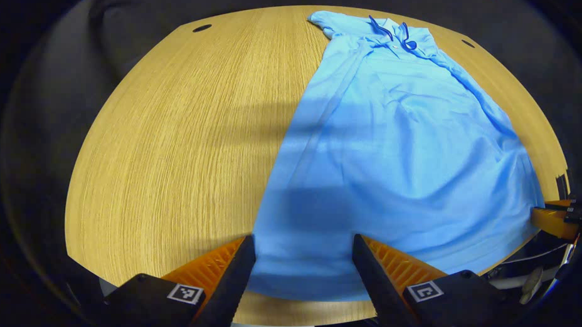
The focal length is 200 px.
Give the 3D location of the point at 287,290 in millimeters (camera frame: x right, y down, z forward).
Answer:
(-4, 109, 123)

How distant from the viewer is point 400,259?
97 mm

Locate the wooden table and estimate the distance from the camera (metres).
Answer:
(183, 140), 0.197 metres

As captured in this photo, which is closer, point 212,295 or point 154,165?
point 212,295

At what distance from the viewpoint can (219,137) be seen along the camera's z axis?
0.195 meters

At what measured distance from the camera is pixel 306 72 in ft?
0.775

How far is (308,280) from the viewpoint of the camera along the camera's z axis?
0.126 metres

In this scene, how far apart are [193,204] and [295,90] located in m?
0.176

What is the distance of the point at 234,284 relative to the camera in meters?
0.095

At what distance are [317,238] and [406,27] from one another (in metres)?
0.484

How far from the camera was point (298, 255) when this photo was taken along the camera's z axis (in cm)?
13.5

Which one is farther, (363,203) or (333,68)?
(333,68)

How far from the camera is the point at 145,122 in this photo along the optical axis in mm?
220

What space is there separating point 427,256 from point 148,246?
250 mm

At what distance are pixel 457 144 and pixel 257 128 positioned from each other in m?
0.221

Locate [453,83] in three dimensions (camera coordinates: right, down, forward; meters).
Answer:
(0.259, -0.148, 0.217)

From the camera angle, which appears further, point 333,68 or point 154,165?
point 333,68

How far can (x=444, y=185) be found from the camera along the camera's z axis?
14.7 centimetres

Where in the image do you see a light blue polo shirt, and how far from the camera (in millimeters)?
(396, 152), 170 millimeters
